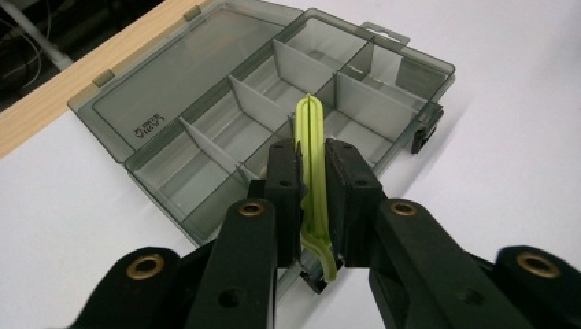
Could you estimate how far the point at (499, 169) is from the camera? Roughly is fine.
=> 20 cm
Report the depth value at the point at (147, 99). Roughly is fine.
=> 26 cm
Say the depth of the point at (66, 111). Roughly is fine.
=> 28 cm
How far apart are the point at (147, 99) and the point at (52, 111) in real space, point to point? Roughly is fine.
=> 13 cm
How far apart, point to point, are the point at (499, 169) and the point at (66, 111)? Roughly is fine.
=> 37 cm
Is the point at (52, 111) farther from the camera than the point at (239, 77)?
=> yes
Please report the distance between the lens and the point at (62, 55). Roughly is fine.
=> 132 cm
